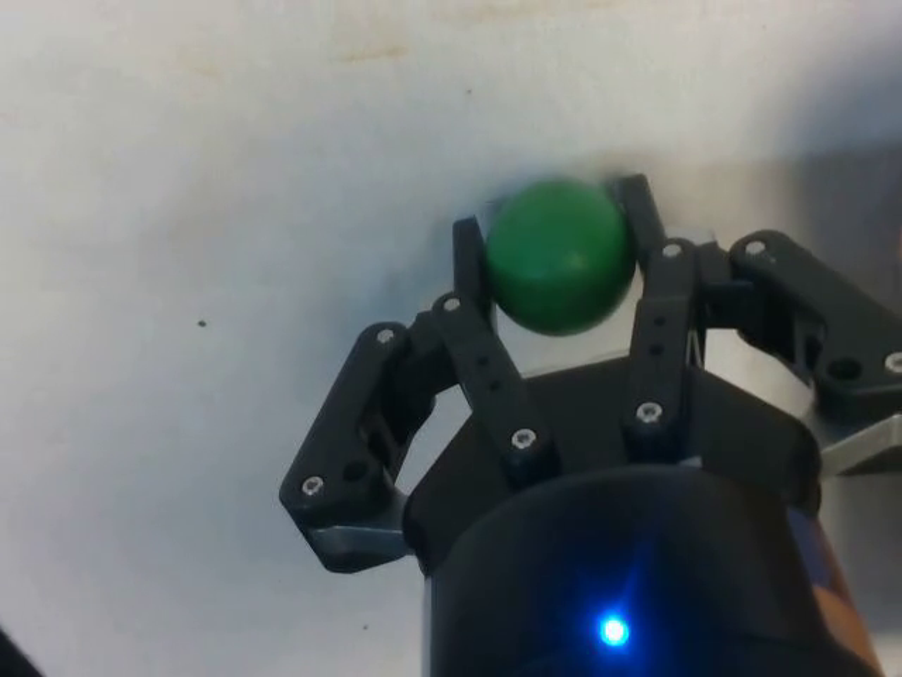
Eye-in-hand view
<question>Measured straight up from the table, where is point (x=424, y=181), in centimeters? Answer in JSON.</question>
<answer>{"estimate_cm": 0.0}</answer>
